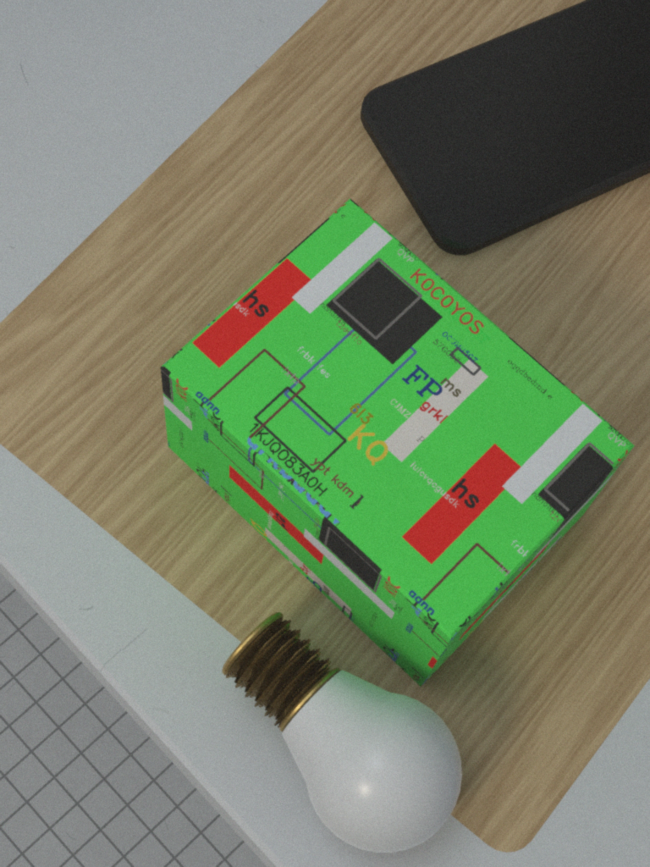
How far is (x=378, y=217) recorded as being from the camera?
519 millimetres

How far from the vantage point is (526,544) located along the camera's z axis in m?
0.409

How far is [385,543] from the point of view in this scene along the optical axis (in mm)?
406

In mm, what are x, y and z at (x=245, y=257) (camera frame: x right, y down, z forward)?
(-27, -61, 510)

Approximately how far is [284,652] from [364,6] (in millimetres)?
257

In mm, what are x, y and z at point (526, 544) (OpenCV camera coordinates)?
(56, 31, 409)

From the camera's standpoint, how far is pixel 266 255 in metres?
0.511

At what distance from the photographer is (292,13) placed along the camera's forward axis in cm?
54.8

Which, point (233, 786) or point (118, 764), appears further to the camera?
point (118, 764)

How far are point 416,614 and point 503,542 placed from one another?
31 millimetres

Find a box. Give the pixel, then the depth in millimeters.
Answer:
(386, 437), 417 millimeters

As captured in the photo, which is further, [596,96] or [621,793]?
[596,96]

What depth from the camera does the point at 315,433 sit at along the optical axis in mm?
416

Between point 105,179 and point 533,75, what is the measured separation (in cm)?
16.0

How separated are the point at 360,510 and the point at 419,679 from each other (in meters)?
0.073

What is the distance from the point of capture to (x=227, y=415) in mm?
417

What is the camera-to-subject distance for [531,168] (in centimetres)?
52.1

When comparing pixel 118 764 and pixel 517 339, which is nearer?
pixel 517 339
